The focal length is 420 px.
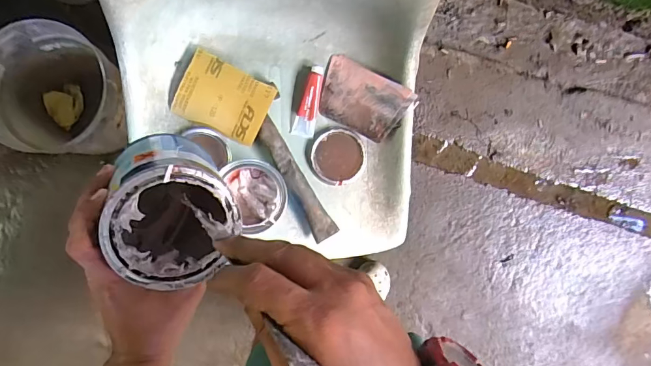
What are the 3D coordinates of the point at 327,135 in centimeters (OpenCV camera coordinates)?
(0.4, -8.2, 72.0)

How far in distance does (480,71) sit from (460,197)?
402 mm

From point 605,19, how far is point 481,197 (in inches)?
28.29

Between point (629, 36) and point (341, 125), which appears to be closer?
point (341, 125)

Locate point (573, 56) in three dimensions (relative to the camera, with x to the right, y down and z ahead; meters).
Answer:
(0.817, -0.418, 1.381)

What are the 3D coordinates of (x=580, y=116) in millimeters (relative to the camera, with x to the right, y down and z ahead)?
(813, -213, 1336)

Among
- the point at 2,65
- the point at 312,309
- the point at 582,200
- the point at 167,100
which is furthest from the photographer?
the point at 582,200

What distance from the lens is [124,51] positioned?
0.584 metres

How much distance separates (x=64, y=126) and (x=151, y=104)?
787 millimetres

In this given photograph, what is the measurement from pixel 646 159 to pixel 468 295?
2.413 feet

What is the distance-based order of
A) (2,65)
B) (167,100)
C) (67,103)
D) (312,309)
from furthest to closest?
(67,103), (2,65), (167,100), (312,309)

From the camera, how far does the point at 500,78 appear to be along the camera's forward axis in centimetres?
132.9

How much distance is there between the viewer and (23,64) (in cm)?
108.7

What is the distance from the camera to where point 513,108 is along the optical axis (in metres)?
1.332

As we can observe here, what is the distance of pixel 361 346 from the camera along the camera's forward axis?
236mm

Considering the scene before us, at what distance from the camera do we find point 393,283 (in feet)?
4.326

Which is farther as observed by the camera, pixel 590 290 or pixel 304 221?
pixel 590 290

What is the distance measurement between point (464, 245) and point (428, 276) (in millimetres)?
150

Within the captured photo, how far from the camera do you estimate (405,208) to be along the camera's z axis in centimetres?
72.0

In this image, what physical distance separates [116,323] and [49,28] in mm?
964

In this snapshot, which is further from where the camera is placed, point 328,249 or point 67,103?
point 67,103

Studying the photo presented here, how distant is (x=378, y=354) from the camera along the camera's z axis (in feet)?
0.797

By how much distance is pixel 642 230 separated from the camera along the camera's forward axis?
1360 millimetres
